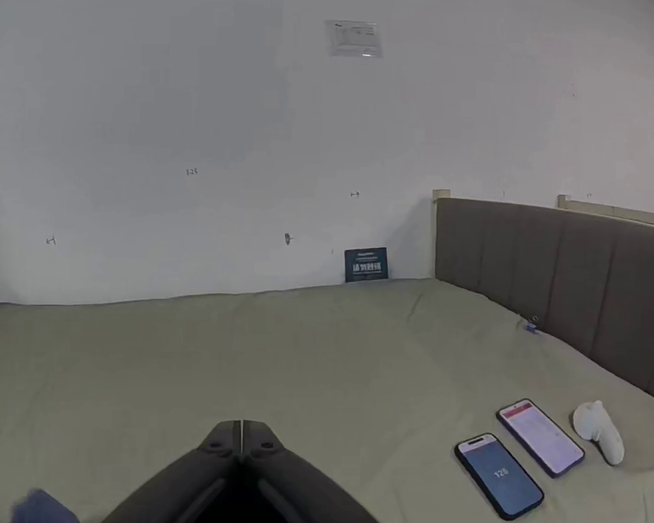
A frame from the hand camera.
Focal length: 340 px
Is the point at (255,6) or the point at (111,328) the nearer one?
point at (111,328)
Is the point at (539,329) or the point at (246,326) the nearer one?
point at (539,329)
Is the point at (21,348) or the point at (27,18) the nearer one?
point at (21,348)
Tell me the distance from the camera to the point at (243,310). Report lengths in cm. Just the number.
102.4
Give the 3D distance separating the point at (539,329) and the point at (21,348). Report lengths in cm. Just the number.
135.0
